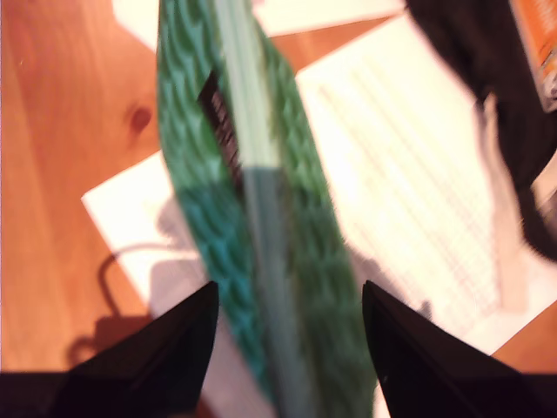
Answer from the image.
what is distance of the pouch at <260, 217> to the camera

4.1 inches

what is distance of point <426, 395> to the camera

3.4 inches

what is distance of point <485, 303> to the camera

9.4 inches

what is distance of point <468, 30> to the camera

10.1 inches

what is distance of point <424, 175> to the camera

10.0 inches

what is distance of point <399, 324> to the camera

3.9 inches

